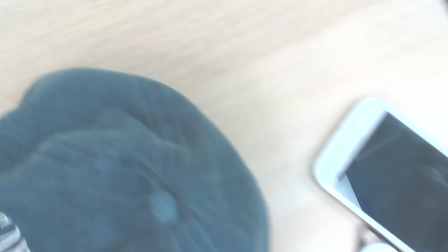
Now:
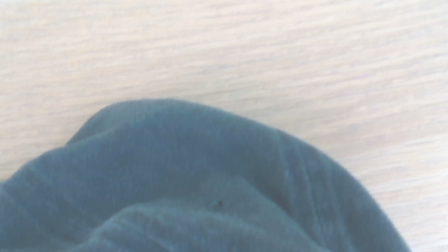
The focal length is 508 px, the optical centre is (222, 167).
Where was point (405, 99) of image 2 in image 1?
[234, 41]
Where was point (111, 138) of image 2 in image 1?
[38, 100]
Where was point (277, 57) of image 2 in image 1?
[145, 27]
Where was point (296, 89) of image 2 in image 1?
[161, 47]
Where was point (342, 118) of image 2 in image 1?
[195, 61]
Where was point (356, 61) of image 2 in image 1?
[198, 21]
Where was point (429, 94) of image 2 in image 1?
[250, 34]
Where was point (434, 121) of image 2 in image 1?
[255, 52]
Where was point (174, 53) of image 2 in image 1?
[76, 37]
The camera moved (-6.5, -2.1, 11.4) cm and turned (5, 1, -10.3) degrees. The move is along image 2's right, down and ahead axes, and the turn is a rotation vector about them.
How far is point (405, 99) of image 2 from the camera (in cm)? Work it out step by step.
Same point in image 1: (234, 41)
Lens distortion: small
Without the rotation = (234, 41) rotated by (-5, -1, 10.3) degrees = (243, 90)
Parallax in x = 243 - 405 = -162 px
Pixels from centre = 243 - 222 = 21 px
Depth = (focal length * move right - pixels from centre * move ahead) / parallax = (508 * (-6.5) - 21 * 11.4) / (-162) = (-3302 - 239.4) / (-162) = -3541.4 / (-162) = 21.9 cm
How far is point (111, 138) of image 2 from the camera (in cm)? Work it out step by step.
Same point in image 1: (38, 100)
Lens distortion: small
Without the rotation = (38, 100) rotated by (-5, -1, 10.3) degrees = (41, 112)
Parallax in x = 41 - 111 = -70 px
Pixels from centre = 41 - 222 = -181 px
Depth = (focal length * move right - pixels from centre * move ahead) / parallax = (508 * (-6.5) - (-181) * 11.4) / (-70) = (-3302 - (-2063.4)) / (-70) = -1238.6 / (-70) = 17.7 cm
